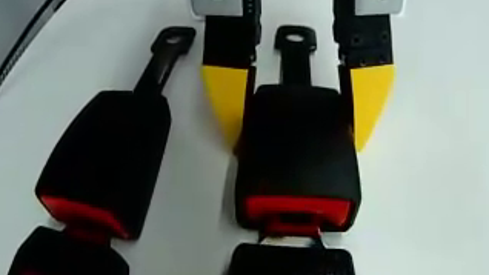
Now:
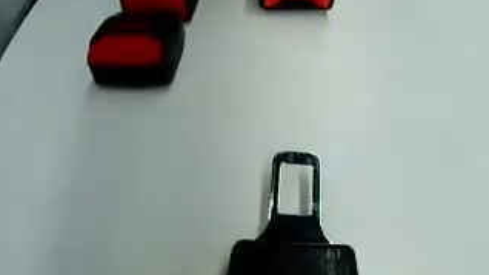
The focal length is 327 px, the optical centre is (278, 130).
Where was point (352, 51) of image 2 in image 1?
out of view
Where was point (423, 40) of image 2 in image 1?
[468, 260]
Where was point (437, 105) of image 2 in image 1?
out of view
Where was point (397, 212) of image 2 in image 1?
out of view
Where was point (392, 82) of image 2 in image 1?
out of view
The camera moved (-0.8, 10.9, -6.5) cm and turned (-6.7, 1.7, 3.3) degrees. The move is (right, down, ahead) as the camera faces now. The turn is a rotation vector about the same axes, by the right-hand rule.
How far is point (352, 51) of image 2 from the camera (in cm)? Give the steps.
Match in image 1: out of view, so can't triangulate
Depth by eye ≈ 20.0 cm
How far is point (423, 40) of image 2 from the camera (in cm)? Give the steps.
Match in image 1: (468, 260)
Lens distortion: too large to triangulate
Depth by eye ≈ 21.1 cm
